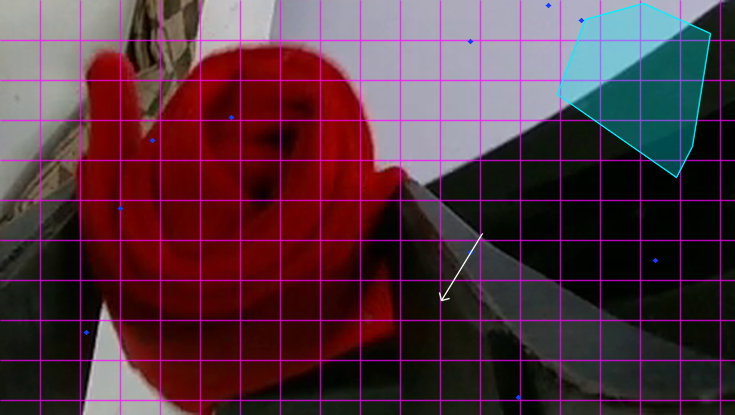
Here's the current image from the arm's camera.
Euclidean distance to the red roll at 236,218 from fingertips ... 2.4 centimeters
